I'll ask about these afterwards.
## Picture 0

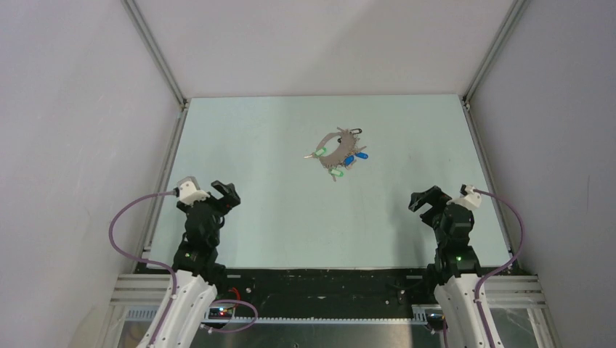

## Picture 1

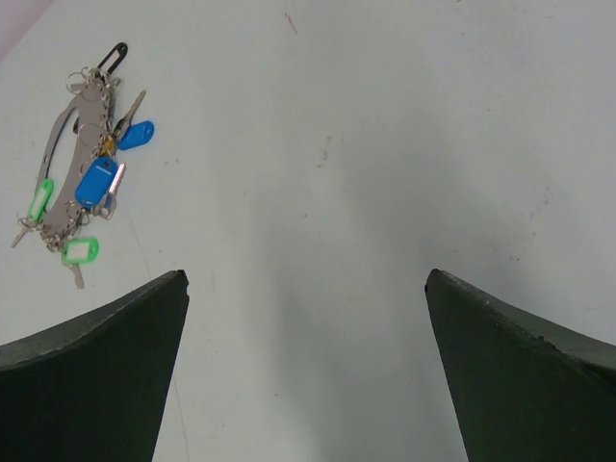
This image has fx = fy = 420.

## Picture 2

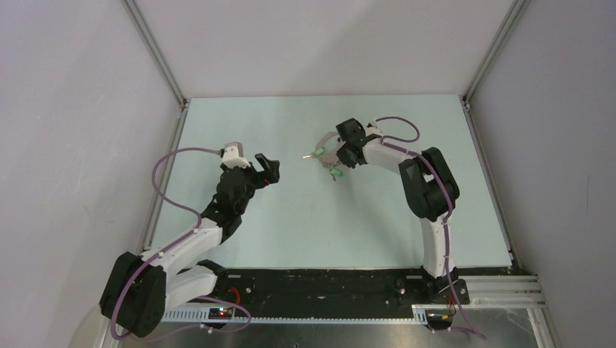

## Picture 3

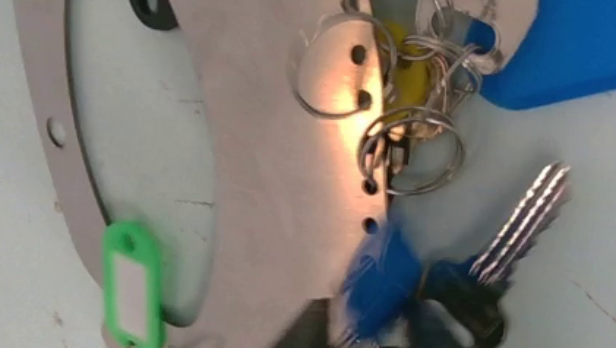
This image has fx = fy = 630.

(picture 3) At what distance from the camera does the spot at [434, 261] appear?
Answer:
0.144 metres
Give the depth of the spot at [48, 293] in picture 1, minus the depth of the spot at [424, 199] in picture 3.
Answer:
0.250 metres
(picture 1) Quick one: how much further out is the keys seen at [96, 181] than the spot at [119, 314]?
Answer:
0.270 metres
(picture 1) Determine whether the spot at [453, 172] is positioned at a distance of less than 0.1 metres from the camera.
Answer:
Nope
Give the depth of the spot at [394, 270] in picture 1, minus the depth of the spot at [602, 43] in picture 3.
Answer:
0.112 metres
